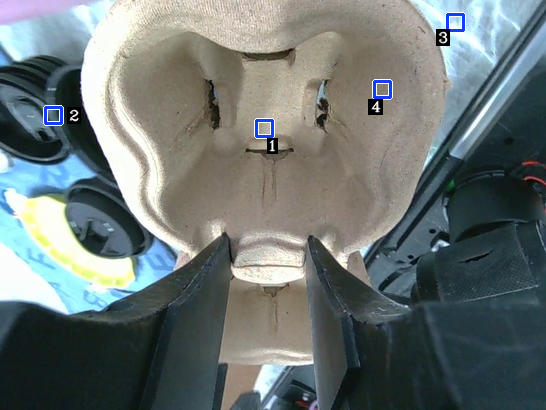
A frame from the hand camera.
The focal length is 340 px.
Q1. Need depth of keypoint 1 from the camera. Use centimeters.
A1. 14.7 centimetres

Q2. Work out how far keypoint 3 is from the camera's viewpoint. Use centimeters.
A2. 21.0 centimetres

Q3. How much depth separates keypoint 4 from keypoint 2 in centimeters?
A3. 11.5 centimetres

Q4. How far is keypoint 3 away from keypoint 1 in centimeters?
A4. 15.7 centimetres

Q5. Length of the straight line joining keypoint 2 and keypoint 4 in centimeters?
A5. 21.5 centimetres

